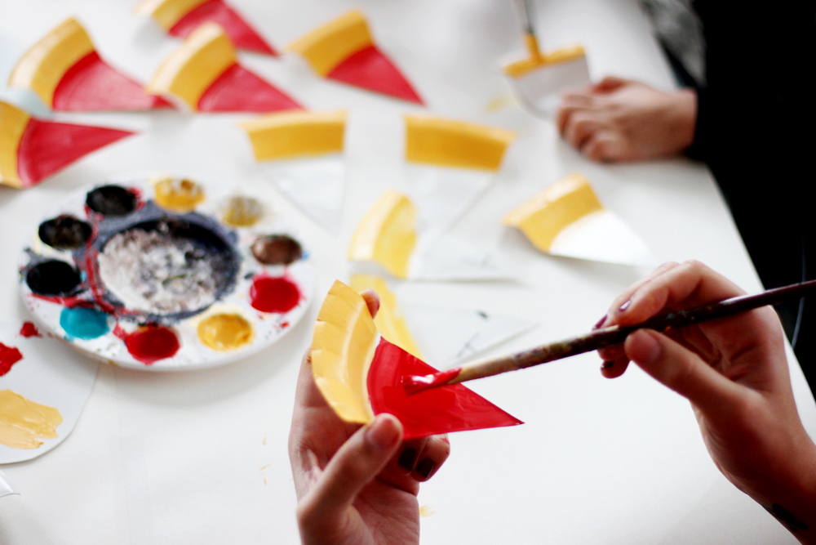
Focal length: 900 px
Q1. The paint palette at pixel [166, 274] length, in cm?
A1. approx. 17.2 centimetres

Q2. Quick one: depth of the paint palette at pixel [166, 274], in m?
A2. approx. 0.529 metres

